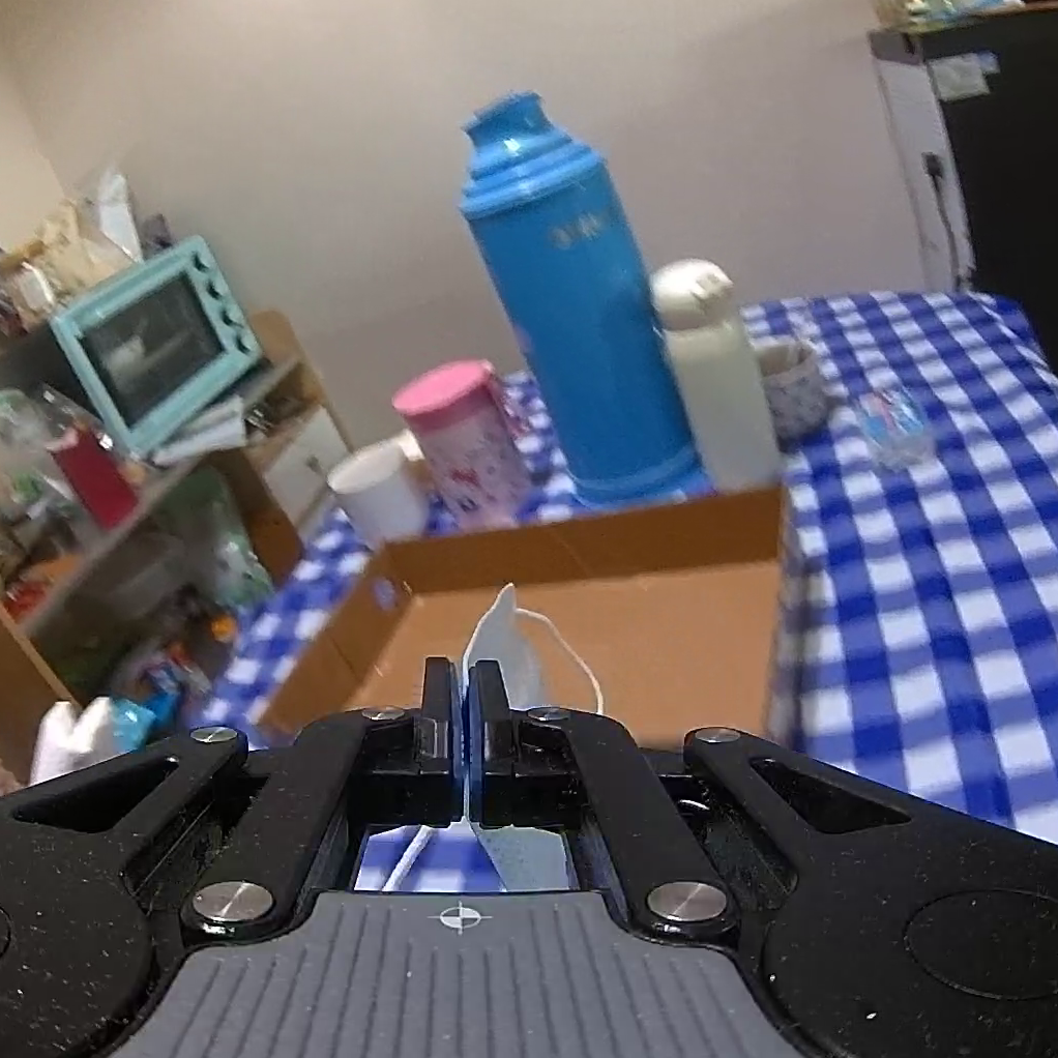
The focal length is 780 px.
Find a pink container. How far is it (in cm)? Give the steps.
Location: (451, 409)
Endpoints: (430, 468), (513, 425)
Apparent span = √((513 − 430)² + (468 − 425)²) = 93 px
True span ≈ 8.6 cm
Distance = focal length × true span / apparent span = 780 × 8.6 / 93 = 72.1 cm
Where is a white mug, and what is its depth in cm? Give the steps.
Location: (377, 489)
Endpoints: (347, 514), (414, 479)
Apparent span = √((414 − 347)² + (514 − 479)²) = 76 px
True span ≈ 7.4 cm
Distance = focal length × true span / apparent span = 780 × 7.4 / 76 = 75.9 cm
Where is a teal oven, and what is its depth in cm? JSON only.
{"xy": [152, 344], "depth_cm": 135.2}
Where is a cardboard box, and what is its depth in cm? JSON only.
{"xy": [665, 596], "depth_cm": 54.1}
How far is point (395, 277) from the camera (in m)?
1.444
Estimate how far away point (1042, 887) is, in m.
0.048
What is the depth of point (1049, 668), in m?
0.335
